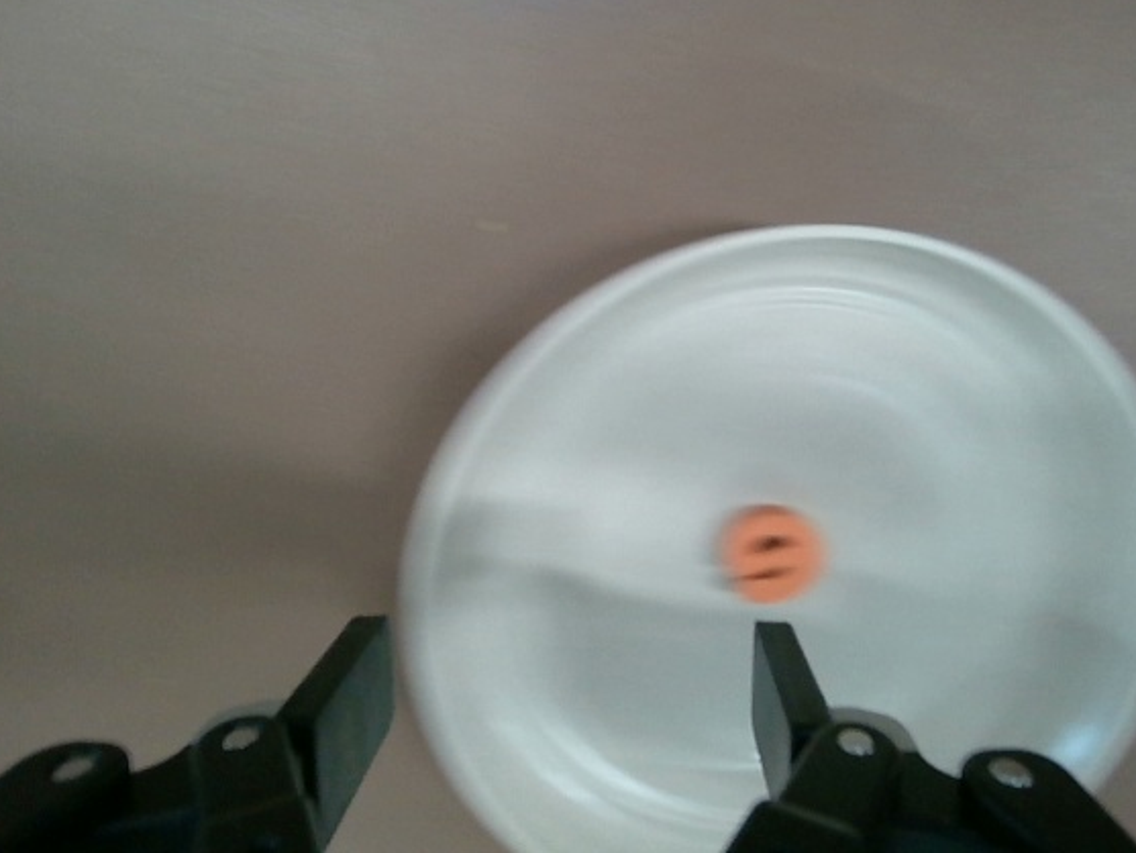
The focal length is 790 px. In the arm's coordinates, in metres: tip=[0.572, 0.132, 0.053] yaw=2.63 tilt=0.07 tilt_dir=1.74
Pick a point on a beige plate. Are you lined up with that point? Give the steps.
Beige plate: at (990, 403)
Where the gripper would land: (578, 553)
Error right in the picture ≈ 0.110 m
Error up in the picture ≈ 0.040 m
Picture right, in the arm's axes = (cos(yaw), sin(yaw)) = (cos(2.63), sin(2.63)) = (-0.872, 0.490)
Picture up, in the arm's axes = (-sin(yaw), cos(yaw)) = (-0.490, -0.872)
Move = error right * picture right + error up * picture up = 0.110 * (-0.872, 0.490) + 0.040 * (-0.490, -0.872) = (-0.116, 0.019) m
New position = tip + move = (0.572, 0.132) + (-0.116, 0.019) = (0.456, 0.151) m
Distance to move = sqrt((-0.116)^2 + 0.019^2) = 0.118 m
Lined up (within 0.02 m)? 0.118 >= 0.02, so no
